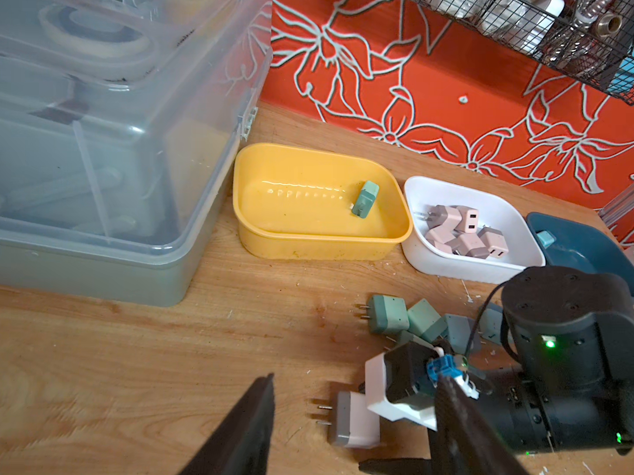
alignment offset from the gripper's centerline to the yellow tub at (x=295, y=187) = Left: 3.5 in, then down: 3.1 in
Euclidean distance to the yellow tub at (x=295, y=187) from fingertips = 15.9 in
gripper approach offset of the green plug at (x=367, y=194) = 14.6 in
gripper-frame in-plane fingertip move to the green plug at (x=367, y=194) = Right: 1.1 in, then down: 3.3 in
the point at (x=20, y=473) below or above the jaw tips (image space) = Below
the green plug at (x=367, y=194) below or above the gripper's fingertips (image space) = Above
